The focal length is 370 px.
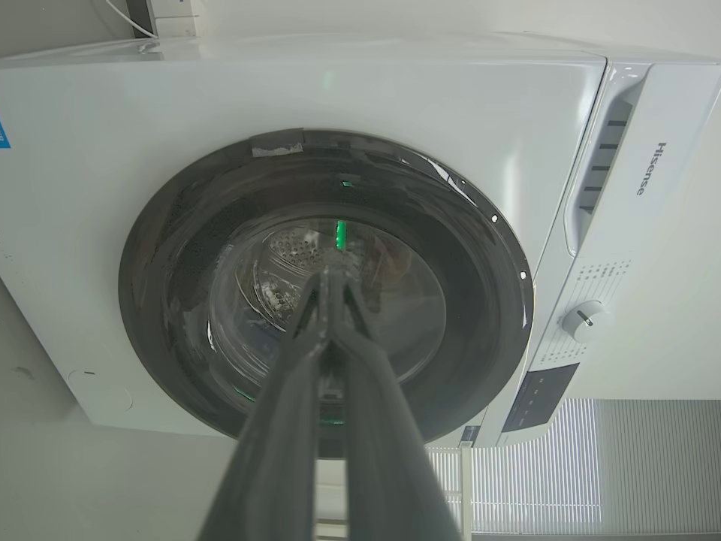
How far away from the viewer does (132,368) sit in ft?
1.847

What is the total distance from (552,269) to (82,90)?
55.2 centimetres

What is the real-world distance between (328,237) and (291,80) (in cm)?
19.2

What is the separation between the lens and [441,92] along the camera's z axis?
0.331m

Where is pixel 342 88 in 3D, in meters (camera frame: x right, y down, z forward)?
(-0.017, -0.167, 0.328)

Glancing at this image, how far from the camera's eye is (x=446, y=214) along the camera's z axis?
0.381 meters

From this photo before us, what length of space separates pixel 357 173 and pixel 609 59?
24.4 cm

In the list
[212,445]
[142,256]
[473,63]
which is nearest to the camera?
[473,63]

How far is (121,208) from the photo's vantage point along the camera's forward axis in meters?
0.402

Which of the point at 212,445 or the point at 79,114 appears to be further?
the point at 212,445

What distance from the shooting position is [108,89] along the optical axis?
13.11 inches

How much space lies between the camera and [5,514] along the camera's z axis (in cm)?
50.6

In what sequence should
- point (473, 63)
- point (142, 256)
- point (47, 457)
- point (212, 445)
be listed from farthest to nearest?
1. point (212, 445)
2. point (47, 457)
3. point (142, 256)
4. point (473, 63)

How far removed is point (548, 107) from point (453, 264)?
180mm

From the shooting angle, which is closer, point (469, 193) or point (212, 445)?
point (469, 193)

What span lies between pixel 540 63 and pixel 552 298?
291 mm

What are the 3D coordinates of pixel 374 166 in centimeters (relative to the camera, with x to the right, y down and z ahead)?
(1.3, -10.0, 34.9)

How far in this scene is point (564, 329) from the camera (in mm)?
524

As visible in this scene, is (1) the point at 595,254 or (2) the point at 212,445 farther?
(2) the point at 212,445

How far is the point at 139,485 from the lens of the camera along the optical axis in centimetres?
85.6

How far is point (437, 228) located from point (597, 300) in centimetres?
27.0

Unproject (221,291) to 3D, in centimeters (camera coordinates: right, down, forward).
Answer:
(-17.9, 2.6, 46.5)

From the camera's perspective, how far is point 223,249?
1.349 ft
